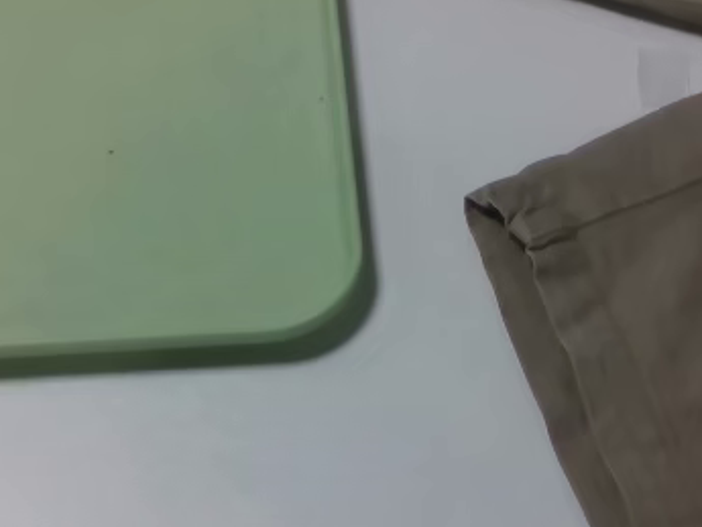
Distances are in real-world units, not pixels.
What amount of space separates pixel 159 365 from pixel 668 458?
0.167 meters

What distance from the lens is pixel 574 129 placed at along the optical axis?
0.470m

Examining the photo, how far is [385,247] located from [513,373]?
2.58 inches

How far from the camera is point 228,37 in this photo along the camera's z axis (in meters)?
0.488

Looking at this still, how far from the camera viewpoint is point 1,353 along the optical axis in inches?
15.77

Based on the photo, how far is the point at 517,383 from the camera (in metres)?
0.406

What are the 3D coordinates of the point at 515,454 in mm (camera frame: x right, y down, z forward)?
(53, 61, 391)

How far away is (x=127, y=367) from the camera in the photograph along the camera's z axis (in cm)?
40.5

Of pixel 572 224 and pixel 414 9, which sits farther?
pixel 414 9

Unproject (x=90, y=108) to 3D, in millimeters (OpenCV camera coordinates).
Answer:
(-96, -57, 465)

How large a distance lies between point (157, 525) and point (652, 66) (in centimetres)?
26.3

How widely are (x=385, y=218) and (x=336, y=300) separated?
4.7cm

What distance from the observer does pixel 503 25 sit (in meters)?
0.500

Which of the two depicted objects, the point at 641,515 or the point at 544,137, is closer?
the point at 641,515

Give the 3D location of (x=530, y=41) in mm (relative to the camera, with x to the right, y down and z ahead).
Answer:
(71, -88, 496)

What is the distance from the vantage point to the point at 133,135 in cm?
45.9

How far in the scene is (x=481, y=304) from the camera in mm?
423

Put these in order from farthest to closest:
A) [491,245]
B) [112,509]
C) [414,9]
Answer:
[414,9]
[491,245]
[112,509]

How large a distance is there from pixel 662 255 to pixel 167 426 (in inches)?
7.17

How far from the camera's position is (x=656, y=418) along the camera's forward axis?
1.312 ft

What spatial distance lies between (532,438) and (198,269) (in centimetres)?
12.7

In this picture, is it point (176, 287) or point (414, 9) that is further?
point (414, 9)

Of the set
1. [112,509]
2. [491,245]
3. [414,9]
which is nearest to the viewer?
[112,509]
